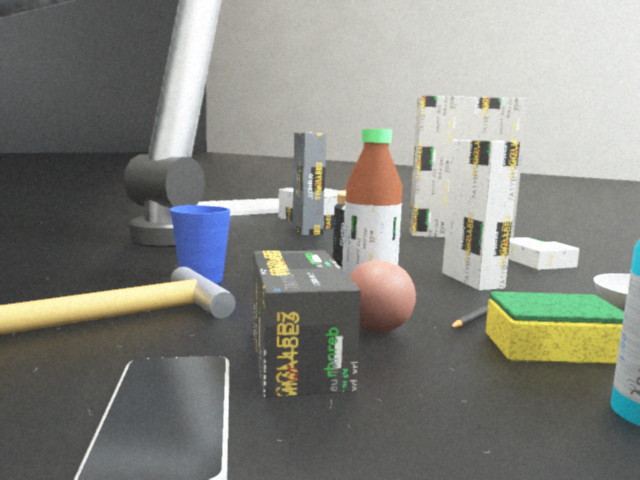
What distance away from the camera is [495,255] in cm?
63.2

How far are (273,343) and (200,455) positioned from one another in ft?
0.30

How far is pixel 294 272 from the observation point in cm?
39.7

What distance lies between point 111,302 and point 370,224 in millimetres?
259

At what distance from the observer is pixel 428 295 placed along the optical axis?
609mm

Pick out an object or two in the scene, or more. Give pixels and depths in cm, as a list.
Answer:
- cup (201, 238): 60.2 cm
- bottle (372, 204): 52.2 cm

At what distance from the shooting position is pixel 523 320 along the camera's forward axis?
42.6cm

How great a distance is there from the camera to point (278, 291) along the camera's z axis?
1.142 ft

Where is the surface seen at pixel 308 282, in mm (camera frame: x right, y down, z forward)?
(-8, 30, 371)

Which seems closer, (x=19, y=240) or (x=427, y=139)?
(x=19, y=240)

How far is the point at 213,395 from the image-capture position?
345 millimetres

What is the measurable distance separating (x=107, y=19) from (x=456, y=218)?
3.94 m

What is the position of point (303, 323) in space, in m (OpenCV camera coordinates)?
(-0.011, 0.057, 0.355)

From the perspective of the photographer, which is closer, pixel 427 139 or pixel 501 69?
pixel 427 139

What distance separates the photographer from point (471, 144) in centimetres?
63.9

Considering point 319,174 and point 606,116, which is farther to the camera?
point 606,116

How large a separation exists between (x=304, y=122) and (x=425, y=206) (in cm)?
317.4

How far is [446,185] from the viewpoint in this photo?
954 millimetres
